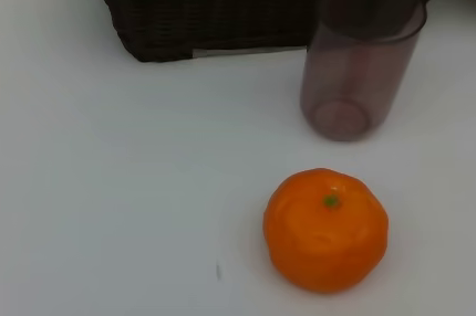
Sliding a ruler held flat across the picture from its top edge downward, which of the cup or the orange at (324, 224) does the ruler reach first? Answer in JSON. -> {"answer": "the cup"}
If y grows downward from the top of the photo, does the orange at (324, 224) have a bigger y than the cup? Answer in JSON. -> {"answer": "yes"}
Would the cup be left of centre in a horizontally flipped copy of this image? Answer in JSON. -> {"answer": "yes"}
Suppose the robot wants the cup dead centre in its view. Should it rotate the camera right or left? Answer in JSON. -> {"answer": "right"}
